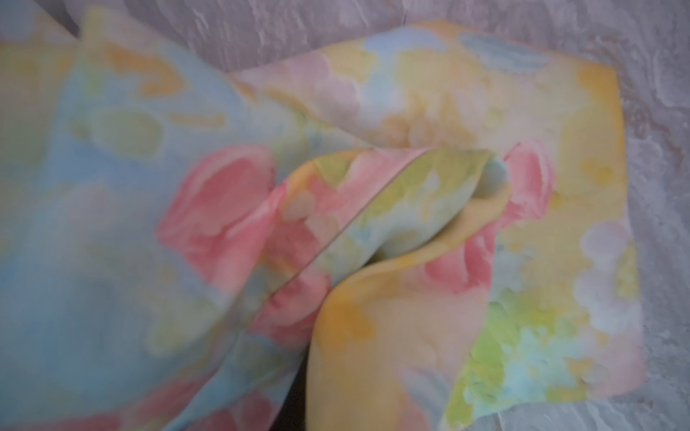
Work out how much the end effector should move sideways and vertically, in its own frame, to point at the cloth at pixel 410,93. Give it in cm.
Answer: 2.4 cm to the right and 8.4 cm up
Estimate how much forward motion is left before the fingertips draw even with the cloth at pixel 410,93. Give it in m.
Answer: 0.028 m
